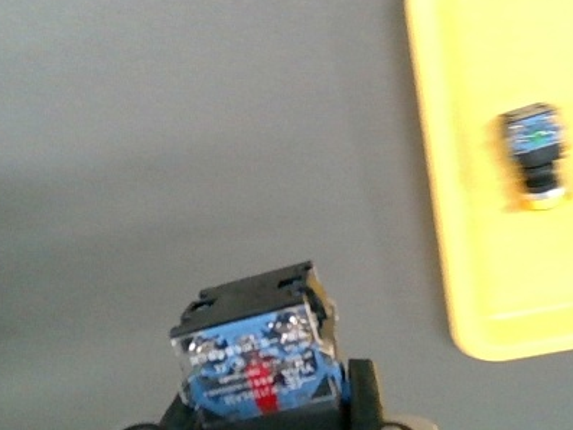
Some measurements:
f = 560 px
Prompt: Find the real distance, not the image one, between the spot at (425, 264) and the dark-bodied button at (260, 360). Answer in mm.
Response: 362 millimetres or so.

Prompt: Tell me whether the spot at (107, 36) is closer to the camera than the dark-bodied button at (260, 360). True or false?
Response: false

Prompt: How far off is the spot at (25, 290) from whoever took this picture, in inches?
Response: Estimated at 19.7 inches.

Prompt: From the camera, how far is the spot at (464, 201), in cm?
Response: Looks like 43.3 centimetres.

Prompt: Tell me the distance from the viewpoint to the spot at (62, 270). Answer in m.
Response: 0.491 metres.

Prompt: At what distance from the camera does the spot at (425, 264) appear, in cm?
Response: Around 47.0 centimetres.

